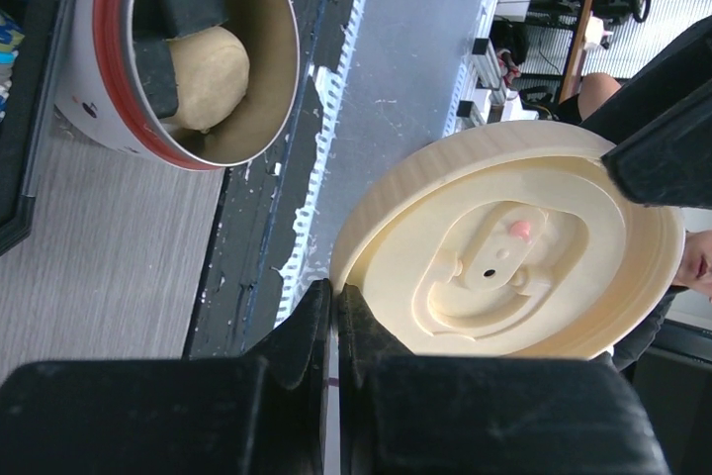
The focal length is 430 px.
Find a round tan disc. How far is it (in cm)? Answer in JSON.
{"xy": [500, 254], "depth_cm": 14.7}
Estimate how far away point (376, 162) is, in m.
0.540
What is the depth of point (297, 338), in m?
0.092
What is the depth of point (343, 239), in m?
0.130
